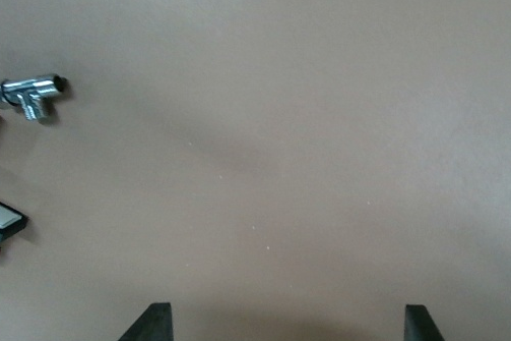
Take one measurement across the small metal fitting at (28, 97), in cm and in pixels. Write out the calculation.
Actual span ≈ 3.4 cm
Edges: (26, 80), (31, 119)
Apparent span = sqrt((31 - 26)^2 + (119 - 80)^2) = 39 px
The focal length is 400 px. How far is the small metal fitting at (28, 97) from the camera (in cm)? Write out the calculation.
Distance from the camera = focal length * actual span / apparent span = 400 * 3.4 / 39 = 34.9 cm
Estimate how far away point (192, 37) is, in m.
0.356
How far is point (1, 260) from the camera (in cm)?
39.8
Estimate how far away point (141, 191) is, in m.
0.385
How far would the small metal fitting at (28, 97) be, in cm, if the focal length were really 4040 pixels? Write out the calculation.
Distance from the camera = focal length * actual span / apparent span = 4040 * 3.4 / 39 = 352.2 cm
